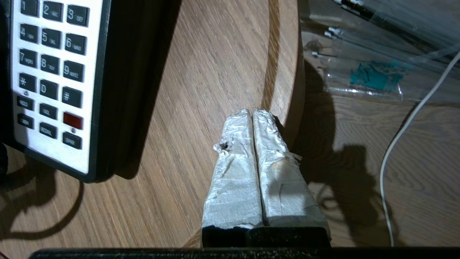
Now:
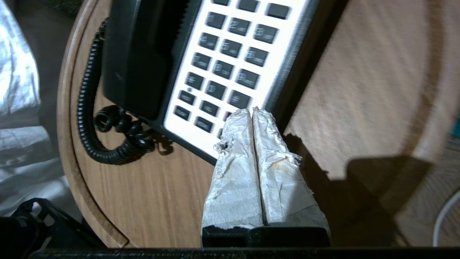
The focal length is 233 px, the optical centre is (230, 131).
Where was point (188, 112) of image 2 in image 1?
[30, 120]
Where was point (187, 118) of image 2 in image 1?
[31, 127]
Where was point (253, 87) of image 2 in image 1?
[81, 79]
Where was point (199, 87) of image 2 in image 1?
[33, 89]
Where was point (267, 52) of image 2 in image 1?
[86, 33]
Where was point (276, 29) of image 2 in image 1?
[88, 4]
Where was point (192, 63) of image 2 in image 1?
[20, 62]
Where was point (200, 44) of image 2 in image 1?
[22, 36]
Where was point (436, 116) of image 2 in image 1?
[283, 75]
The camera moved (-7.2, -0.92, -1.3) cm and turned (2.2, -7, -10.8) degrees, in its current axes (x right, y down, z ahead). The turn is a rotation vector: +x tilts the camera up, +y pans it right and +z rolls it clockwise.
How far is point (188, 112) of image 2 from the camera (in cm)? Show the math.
Same point in image 1: (30, 120)
Lens distortion: small
Without the rotation = (30, 120) rotated by (-2.2, 7, 10.8) degrees = (80, 98)
Disparity in x = 80 - 188 = -108 px
Pixels from centre = 80 - 230 = -150 px
Depth = (focal length * move right - pixels from centre * move ahead) / disparity = (233 * (-7.2) - (-150) * (-1.3)) / (-108) = (-1677.6 - 195) / (-108) = -1872.6 / (-108) = 17.3 cm
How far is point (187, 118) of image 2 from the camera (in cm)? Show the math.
Same point in image 1: (31, 127)
Lens distortion: small
Without the rotation = (31, 127) rotated by (-2.2, 7, 10.8) degrees = (79, 105)
Disparity in x = 79 - 187 = -108 px
Pixels from centre = 79 - 230 = -151 px
Depth = (focal length * move right - pixels from centre * move ahead) / disparity = (233 * (-7.2) - (-151) * (-1.3)) / (-108) = (-1677.6 - 196.3) / (-108) = -1873.9 / (-108) = 17.4 cm
